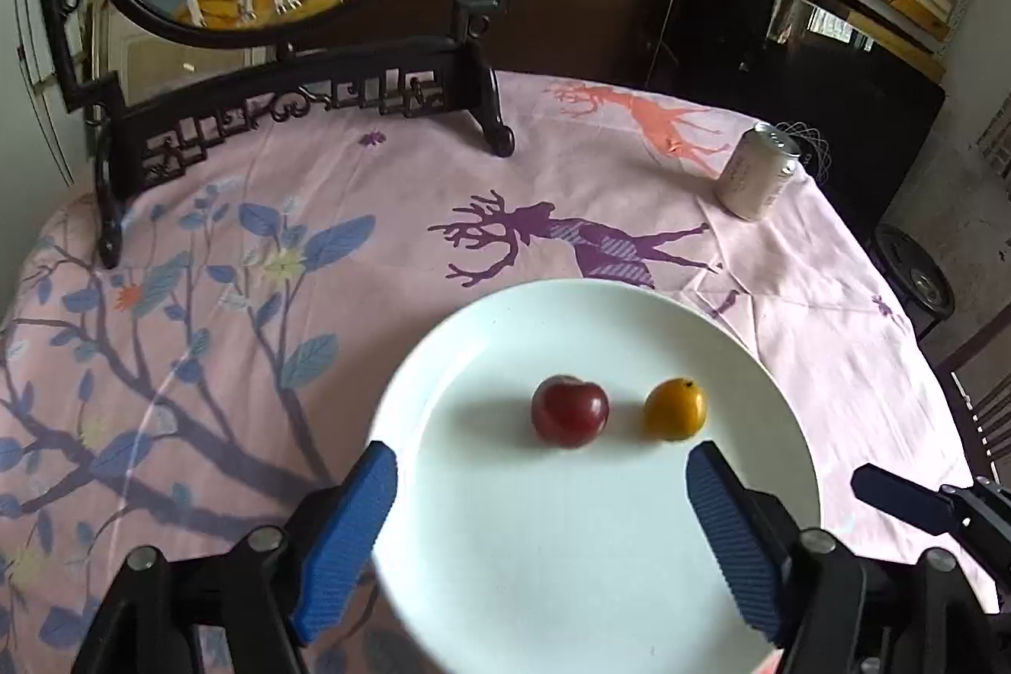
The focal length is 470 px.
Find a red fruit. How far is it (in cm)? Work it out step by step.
Location: (567, 408)
Endpoints: (531, 400), (605, 423)
Apparent span = sqrt((605 - 531)**2 + (423 - 400)**2) = 77 px
True span ~ 4.0 cm
Depth = focal length * true span / apparent span = 470 * 4.0 / 77 = 24.4 cm
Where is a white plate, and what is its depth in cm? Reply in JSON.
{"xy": [559, 579], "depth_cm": 20.9}
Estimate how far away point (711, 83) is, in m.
1.024
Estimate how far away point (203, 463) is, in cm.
20.5
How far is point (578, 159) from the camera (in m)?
0.439
